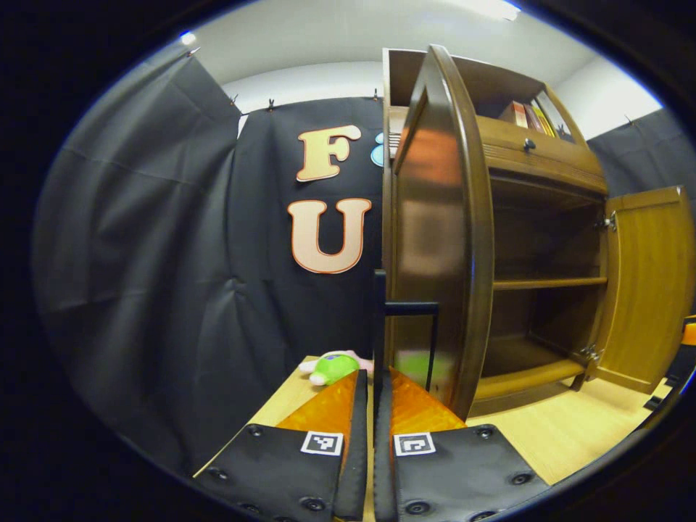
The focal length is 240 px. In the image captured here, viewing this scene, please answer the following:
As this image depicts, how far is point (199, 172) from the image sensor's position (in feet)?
2.380

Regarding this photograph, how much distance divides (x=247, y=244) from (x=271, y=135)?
0.631m

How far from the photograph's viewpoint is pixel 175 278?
636 mm

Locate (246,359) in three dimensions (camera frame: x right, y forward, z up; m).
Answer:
(-0.433, 0.823, -0.460)

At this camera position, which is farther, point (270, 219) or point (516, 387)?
point (270, 219)

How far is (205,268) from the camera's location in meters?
0.763

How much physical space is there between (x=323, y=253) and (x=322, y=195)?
0.262 metres

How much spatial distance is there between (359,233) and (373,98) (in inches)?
30.74

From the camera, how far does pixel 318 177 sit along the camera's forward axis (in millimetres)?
888

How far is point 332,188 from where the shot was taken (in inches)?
34.57

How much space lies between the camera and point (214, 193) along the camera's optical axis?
82.5 cm

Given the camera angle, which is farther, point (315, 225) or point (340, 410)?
point (315, 225)

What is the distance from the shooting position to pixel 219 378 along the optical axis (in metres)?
0.686

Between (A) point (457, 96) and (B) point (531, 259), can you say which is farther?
(B) point (531, 259)

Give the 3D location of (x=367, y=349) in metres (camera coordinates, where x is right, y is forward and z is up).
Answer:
(0.077, 0.912, -0.422)

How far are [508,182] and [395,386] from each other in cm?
44.7

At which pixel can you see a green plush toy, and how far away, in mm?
(334, 366), 583 mm

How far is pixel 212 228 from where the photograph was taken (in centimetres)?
81.0
